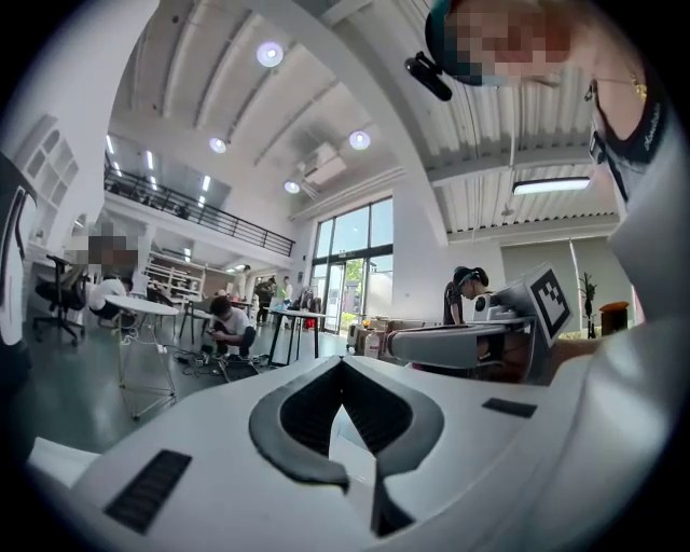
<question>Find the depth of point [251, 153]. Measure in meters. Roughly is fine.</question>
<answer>4.92 m.</answer>
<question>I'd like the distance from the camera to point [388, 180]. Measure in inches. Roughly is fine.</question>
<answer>Somewhere near 174 in.</answer>
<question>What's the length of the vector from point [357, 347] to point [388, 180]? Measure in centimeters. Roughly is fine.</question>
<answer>I'd say 467 cm.</answer>
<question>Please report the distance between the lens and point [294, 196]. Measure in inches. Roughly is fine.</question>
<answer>The depth is 278 in.</answer>
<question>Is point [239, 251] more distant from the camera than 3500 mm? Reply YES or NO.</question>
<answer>YES</answer>
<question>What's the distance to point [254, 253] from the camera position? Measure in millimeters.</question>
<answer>It's about 5709 mm away.</answer>
